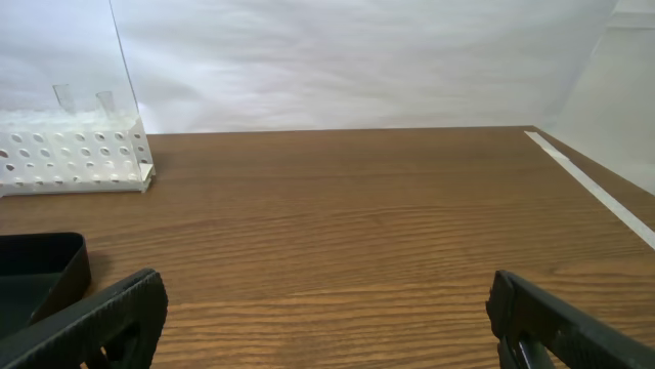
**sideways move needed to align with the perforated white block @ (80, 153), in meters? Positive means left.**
+0.319

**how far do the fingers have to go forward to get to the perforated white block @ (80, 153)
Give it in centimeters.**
27.2

